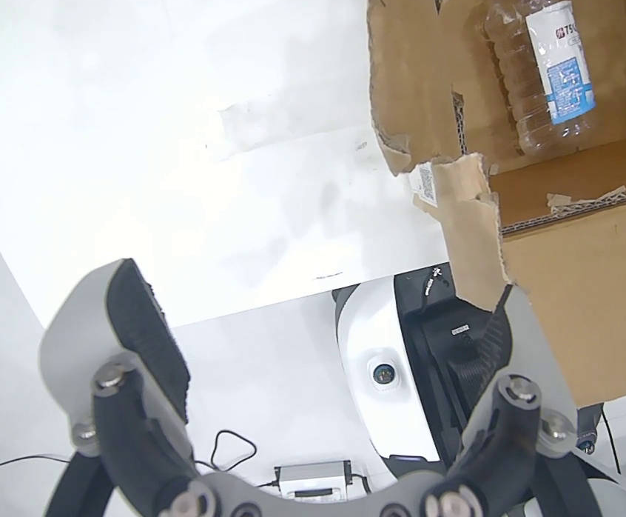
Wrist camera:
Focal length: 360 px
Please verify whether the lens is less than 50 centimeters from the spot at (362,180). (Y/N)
Y

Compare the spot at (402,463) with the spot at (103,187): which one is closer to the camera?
The spot at (103,187), by the look of it.

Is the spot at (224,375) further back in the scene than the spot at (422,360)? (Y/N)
Y

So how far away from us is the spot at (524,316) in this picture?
Depth: 10.1 centimeters.

